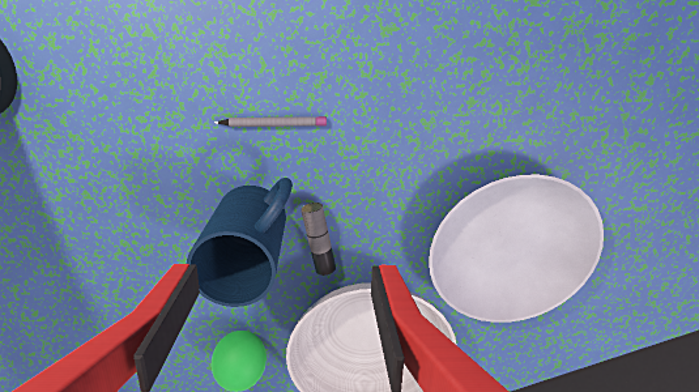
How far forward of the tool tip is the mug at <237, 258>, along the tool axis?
about 8.0 inches

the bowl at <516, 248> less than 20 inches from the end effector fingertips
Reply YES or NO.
YES

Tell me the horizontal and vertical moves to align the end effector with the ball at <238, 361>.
left 2.8 inches, down 8.9 inches

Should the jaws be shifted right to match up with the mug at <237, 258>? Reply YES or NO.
NO

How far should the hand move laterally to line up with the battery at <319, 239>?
right 0.4 inches

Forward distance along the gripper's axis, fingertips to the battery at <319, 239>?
about 8.3 inches

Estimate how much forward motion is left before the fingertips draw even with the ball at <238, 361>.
about 7.4 inches

